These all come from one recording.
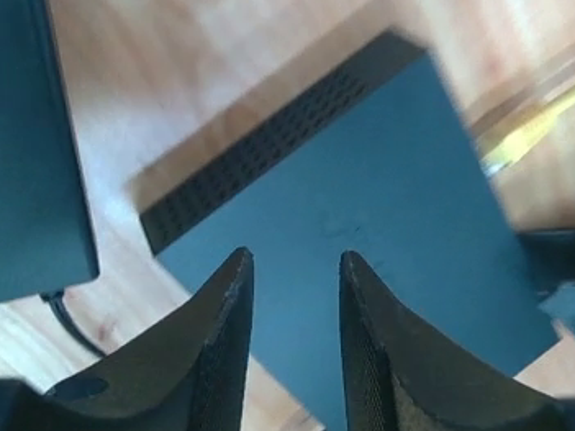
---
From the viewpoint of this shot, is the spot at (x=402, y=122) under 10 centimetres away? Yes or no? No.
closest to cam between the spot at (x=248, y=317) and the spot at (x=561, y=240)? The spot at (x=248, y=317).
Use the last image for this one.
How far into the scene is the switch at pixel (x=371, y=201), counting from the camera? 19.7 centimetres.
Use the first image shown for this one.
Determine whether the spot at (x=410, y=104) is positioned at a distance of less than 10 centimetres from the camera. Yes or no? No.
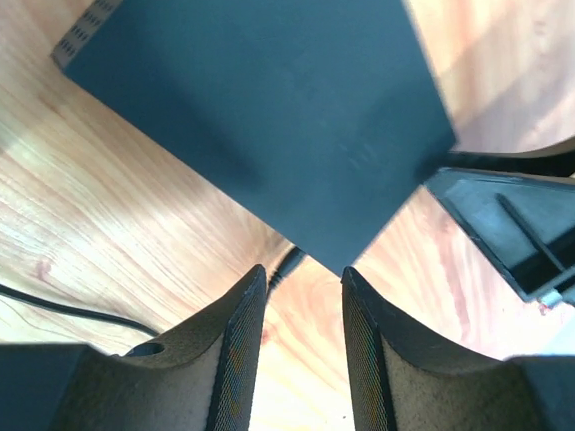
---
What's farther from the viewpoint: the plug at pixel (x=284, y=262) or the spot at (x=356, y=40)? The plug at pixel (x=284, y=262).
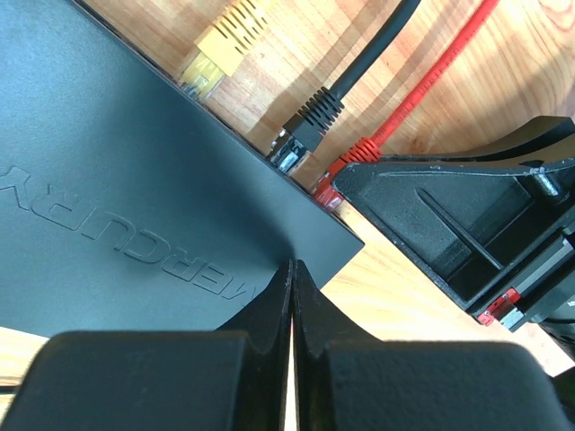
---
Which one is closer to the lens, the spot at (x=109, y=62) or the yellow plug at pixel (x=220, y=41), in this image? The spot at (x=109, y=62).
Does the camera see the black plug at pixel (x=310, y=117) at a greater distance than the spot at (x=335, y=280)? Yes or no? No.
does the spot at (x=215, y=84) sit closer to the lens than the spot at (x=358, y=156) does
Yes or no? Yes.
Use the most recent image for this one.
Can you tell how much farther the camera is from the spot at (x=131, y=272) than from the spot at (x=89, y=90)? 3.1 centimetres.
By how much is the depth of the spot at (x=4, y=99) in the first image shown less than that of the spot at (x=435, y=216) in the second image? 15.4 centimetres.
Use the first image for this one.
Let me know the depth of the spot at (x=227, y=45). 18.1 centimetres.
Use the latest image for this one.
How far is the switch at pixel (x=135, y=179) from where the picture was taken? 11.1 centimetres.
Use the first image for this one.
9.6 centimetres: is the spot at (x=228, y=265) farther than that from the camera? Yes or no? Yes.
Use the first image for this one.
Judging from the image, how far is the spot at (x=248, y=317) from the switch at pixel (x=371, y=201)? 8.3 centimetres.
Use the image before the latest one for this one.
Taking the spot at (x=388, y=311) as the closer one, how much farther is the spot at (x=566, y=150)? 12.6 centimetres.
